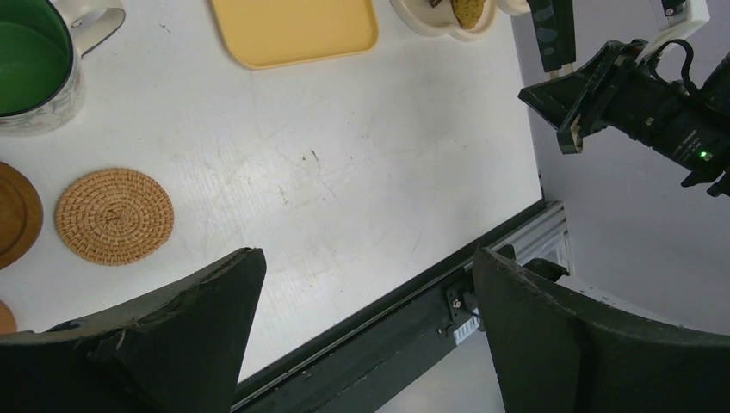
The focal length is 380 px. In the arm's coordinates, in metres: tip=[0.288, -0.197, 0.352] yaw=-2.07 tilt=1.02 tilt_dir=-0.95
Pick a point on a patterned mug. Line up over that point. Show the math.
Patterned mug: at (41, 53)
Spot straight below the gripper: (198, 225)
Gap right in the picture ≈ -0.136 m
Gap up in the picture ≈ 0.159 m
Picture right, in the arm's axes = (cos(yaw), sin(yaw)) = (cos(-2.07), sin(-2.07)) = (-0.479, -0.878)
Picture up, in the arm's axes = (-sin(yaw), cos(yaw)) = (0.878, -0.479)
Move = gap right · picture right + gap up · picture up = -0.136 · (-0.479, -0.878) + 0.159 · (0.878, -0.479) = (0.205, 0.043) m
Goal = tip + move = (0.288, -0.197) + (0.205, 0.043) = (0.493, -0.154) m
Length of the move = √(0.205² + 0.043²) = 0.209 m
Lined up to begin with (within 0.02 m)? 0.209 ≥ 0.02, so no
